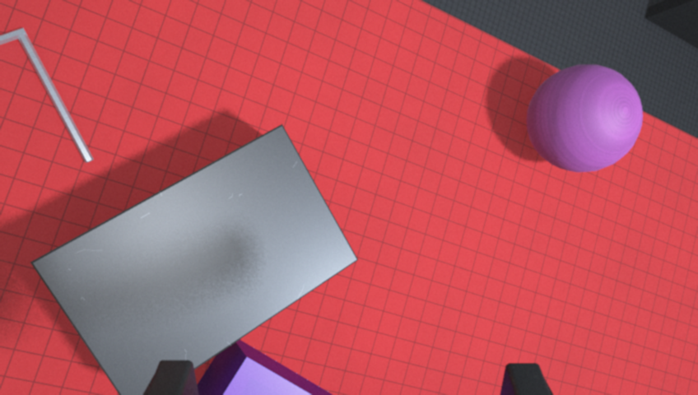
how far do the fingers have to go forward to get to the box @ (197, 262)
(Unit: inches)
Roughly 3.0 in ahead of the tips.

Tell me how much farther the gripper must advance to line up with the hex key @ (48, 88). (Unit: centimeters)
12.4 cm or so.

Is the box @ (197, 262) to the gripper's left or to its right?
For the box @ (197, 262), it's left.

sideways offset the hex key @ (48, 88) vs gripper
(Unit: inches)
It comes to 4.9 in left.

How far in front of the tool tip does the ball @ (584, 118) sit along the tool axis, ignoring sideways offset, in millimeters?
Roughly 156 mm.

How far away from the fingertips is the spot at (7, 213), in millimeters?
171 mm, roughly.

